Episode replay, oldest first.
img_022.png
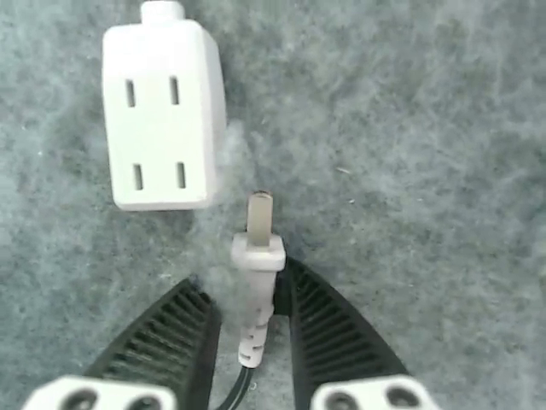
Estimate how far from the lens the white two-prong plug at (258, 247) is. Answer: About 4.3 in.
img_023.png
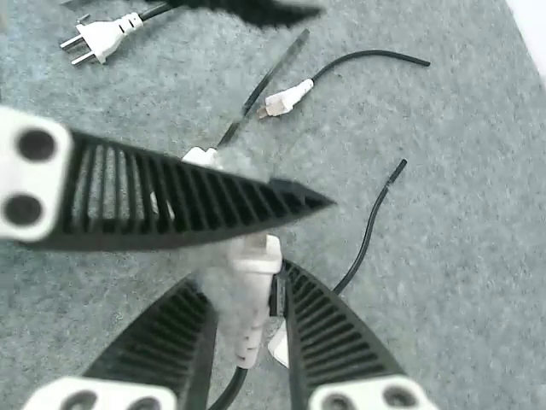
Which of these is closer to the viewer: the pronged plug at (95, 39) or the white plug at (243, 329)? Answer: The white plug, it seems.
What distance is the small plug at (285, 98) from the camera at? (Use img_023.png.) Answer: The small plug at (285, 98) sits about 11.0 in away.
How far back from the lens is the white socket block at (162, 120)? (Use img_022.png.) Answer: 4.0 in.
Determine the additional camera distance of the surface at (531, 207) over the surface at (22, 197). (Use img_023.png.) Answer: Looks like 11.6 in.
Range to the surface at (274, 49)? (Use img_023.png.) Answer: About 11.9 in.
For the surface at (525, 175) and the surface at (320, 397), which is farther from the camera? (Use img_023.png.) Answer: The surface at (525, 175) is the more distant one.
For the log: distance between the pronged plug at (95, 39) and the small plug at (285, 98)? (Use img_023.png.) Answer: Around 5.1 in.
